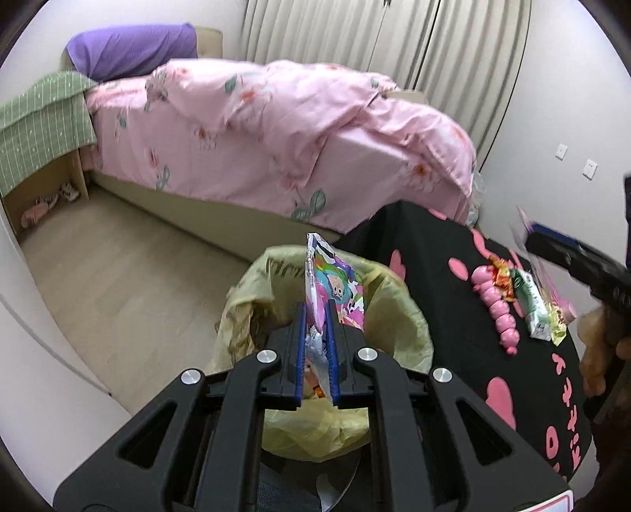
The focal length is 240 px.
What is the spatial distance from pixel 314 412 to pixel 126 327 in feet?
2.557

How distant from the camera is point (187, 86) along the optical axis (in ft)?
1.565

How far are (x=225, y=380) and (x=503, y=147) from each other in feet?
7.649

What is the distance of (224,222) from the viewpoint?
796 mm

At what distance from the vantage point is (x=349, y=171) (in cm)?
54.9

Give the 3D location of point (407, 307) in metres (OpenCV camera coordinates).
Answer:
(0.114, 0.067, 0.269)

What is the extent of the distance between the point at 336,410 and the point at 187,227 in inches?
36.44

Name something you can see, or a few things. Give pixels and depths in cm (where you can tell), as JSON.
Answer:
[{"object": "colourful snack wrapper", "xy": [335, 287], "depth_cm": 14.6}, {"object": "pink segmented toy", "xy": [494, 310], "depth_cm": 26.1}, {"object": "green-and-white packet", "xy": [532, 307]}, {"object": "yellow-lined trash bin", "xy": [394, 310], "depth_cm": 27.9}, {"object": "curtains", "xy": [394, 35]}, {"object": "orange wrapper", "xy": [501, 275], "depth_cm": 32.1}]

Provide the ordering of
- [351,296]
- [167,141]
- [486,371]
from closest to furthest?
[351,296]
[486,371]
[167,141]

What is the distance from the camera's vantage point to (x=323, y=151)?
1.772ft

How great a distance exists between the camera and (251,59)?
74.01 inches

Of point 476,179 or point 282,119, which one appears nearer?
point 282,119

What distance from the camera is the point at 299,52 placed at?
5.744 feet

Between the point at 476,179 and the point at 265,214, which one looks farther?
the point at 476,179

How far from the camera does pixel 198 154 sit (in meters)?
0.655

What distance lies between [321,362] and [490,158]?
2431 mm

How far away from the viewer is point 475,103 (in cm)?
150.2

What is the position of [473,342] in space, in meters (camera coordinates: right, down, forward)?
(0.194, 0.109, 0.229)
